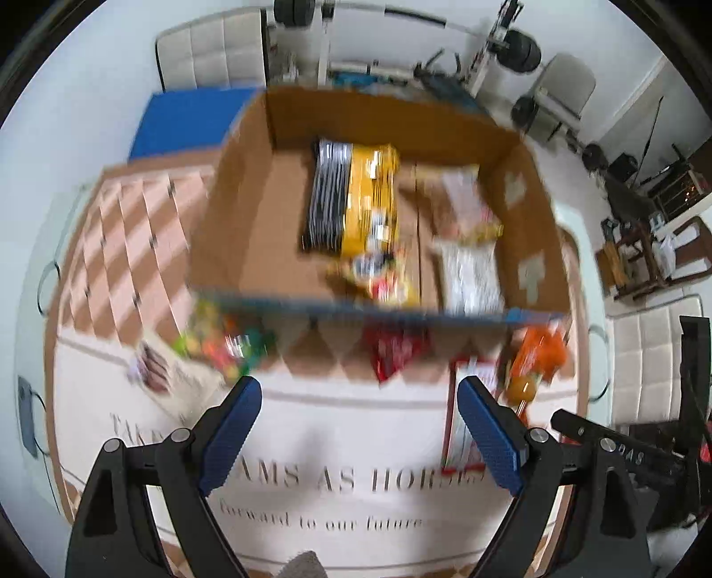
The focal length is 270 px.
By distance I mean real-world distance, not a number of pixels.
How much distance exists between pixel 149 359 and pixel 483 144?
0.462m

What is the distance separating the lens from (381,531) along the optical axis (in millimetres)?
218

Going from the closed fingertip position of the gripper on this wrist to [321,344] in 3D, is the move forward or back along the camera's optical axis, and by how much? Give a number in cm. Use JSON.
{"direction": "forward", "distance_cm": 13.6}

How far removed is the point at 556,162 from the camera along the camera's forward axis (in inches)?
56.28

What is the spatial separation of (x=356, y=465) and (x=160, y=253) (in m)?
0.330

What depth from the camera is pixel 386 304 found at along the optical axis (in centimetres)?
24.1

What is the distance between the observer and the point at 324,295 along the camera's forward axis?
0.273 metres

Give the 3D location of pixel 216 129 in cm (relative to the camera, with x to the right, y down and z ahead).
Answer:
(-40.1, -48.2, 57.7)

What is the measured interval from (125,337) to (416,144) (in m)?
0.434

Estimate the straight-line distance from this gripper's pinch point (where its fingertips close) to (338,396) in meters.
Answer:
0.139

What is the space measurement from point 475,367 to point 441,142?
27.5 cm

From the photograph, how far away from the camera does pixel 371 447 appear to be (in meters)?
0.244

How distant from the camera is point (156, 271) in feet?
0.862

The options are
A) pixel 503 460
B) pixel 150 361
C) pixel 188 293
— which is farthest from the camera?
pixel 188 293

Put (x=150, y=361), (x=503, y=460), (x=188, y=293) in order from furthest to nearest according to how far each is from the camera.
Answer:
(x=188, y=293) > (x=150, y=361) > (x=503, y=460)

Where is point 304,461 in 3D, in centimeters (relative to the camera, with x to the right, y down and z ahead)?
(-5.4, 15.9, 23.2)

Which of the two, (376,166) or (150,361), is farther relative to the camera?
(376,166)

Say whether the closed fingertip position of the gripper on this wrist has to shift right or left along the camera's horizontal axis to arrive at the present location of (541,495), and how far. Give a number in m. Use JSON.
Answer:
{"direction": "right", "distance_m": 0.046}

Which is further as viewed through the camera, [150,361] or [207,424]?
[150,361]

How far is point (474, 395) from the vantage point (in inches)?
3.69

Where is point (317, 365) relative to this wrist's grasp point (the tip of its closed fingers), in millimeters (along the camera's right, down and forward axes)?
(-40, 29, 130)

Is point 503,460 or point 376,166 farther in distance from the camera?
point 376,166

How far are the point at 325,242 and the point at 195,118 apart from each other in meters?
0.707

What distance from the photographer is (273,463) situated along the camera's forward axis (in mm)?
228

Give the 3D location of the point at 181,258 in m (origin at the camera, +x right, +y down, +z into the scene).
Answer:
(-0.209, -0.049, 0.271)

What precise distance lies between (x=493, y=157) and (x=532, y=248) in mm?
143

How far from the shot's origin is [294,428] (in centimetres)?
24.1
